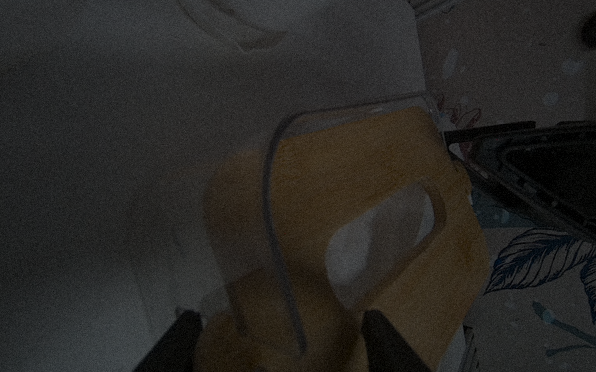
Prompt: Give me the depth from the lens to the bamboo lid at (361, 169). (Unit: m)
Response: 0.122

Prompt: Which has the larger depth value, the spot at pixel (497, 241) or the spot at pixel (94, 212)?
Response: spot at pixel (497, 241)

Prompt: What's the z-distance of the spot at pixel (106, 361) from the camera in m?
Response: 0.118

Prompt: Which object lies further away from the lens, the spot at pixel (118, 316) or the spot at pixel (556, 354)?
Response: spot at pixel (556, 354)

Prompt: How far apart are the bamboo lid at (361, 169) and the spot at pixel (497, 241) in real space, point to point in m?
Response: 0.655

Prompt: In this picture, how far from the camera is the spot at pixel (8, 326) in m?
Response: 0.096

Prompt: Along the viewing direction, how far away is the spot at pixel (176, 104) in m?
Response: 0.152

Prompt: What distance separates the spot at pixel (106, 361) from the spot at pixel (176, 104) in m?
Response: 0.124

